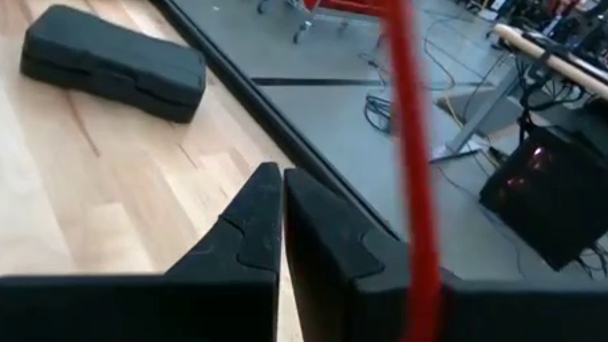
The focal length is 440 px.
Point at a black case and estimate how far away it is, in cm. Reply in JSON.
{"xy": [86, 54], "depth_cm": 36.5}
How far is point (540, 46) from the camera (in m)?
1.87
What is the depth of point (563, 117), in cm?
203.1
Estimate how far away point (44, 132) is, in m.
0.33
